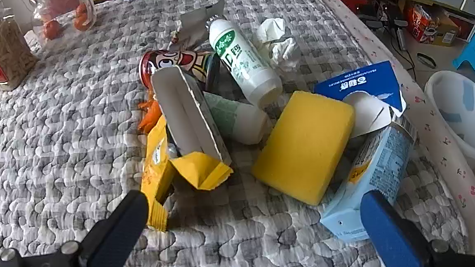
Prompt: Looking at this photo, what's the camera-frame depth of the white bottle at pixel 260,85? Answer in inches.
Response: 9.0

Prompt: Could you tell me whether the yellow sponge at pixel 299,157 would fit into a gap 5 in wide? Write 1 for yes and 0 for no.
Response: 1

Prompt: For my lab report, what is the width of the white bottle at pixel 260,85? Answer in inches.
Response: 1.3

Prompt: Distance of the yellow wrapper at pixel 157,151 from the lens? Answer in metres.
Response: 0.186

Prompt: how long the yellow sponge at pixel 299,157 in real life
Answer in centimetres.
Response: 8.7

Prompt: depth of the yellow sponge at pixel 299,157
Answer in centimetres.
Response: 19.5

